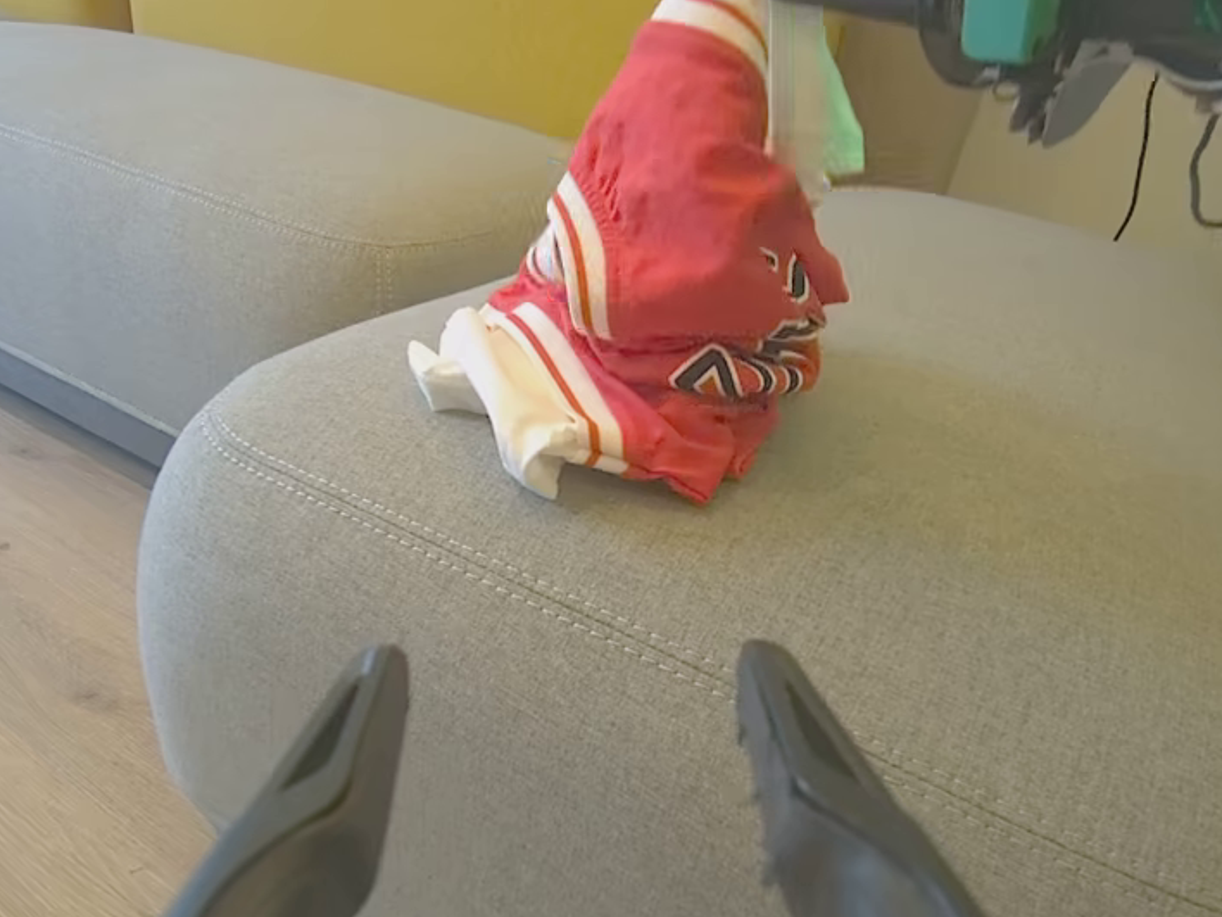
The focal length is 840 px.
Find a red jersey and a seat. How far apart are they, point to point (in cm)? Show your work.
Red jersey: at (672, 299), depth ~ 30.2 cm
Seat: at (963, 577), depth ~ 31.4 cm
Offset across the image ~ 14.9 cm
Depth offset = 31.4 - 30.2 = 1.2 cm
Distance = sqrt(offset across the image**2 + depth offset**2) = sqrt(14.9**2 + 1.2**2) = 14.9 cm
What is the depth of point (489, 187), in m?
0.745
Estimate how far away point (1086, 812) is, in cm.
25.4
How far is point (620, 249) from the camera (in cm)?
30.5
